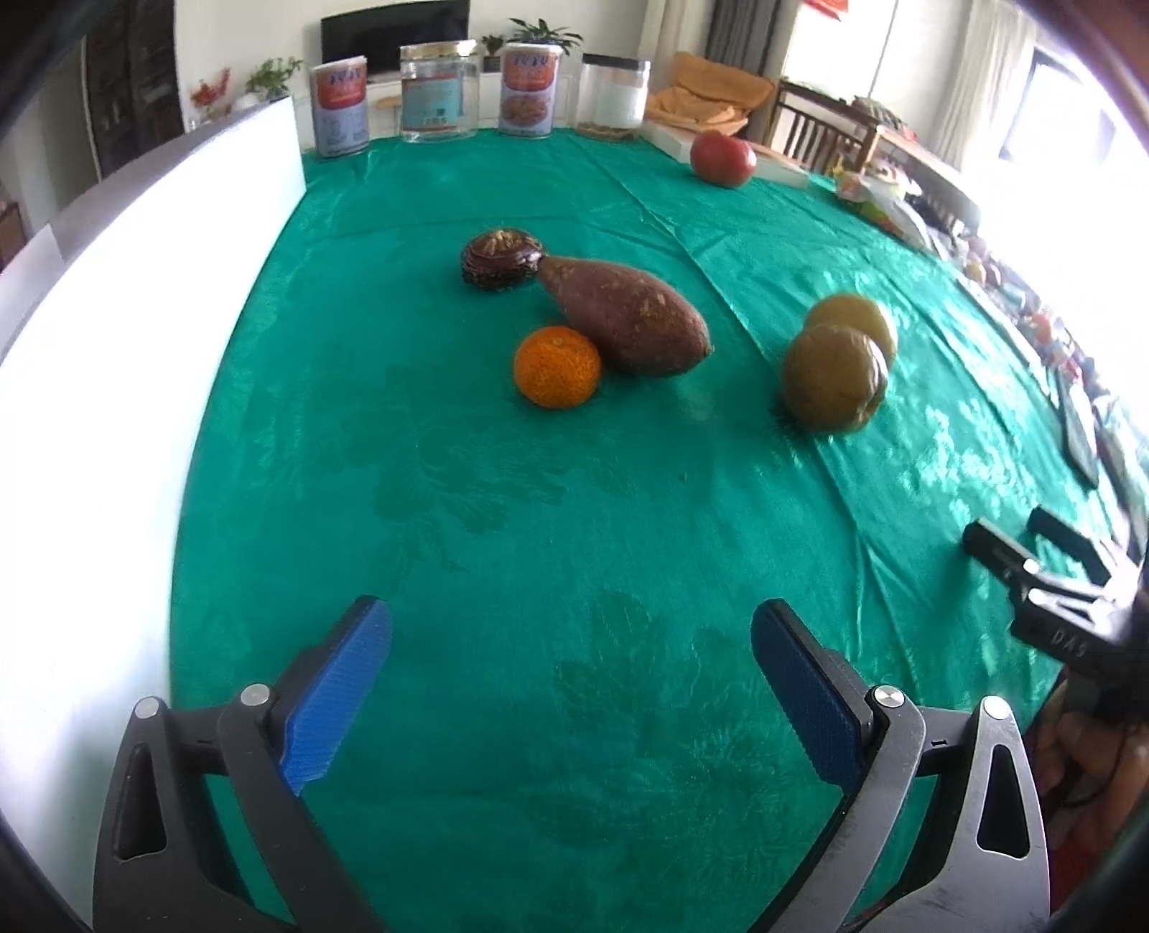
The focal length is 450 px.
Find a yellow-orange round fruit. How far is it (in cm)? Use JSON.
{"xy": [556, 361], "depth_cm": 14.9}
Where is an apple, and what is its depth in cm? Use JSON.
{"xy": [724, 160], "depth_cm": 32.8}
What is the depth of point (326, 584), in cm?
11.8
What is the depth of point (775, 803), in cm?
9.4
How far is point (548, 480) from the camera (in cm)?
14.7
